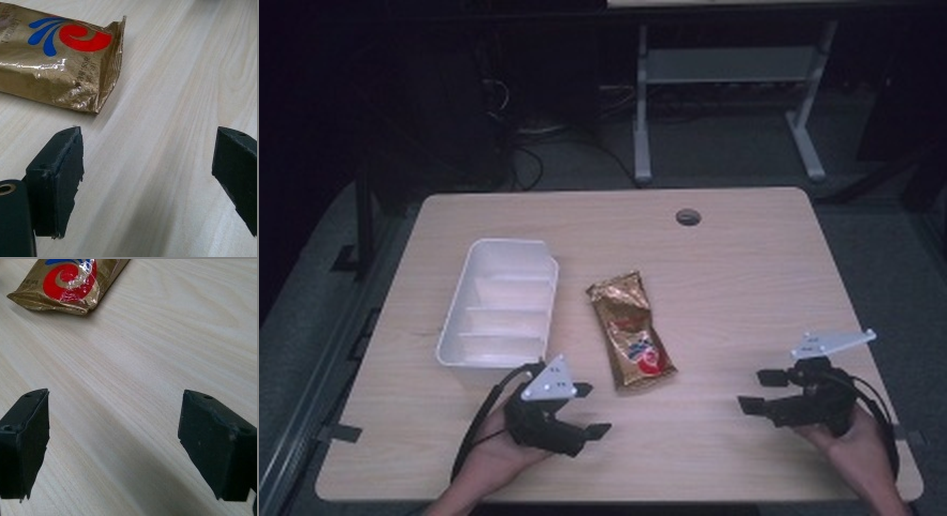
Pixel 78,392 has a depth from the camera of 162 mm.
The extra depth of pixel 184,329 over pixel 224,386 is 25 mm.
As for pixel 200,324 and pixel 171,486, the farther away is pixel 200,324.
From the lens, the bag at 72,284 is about 192 mm away.
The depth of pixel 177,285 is 198 mm.
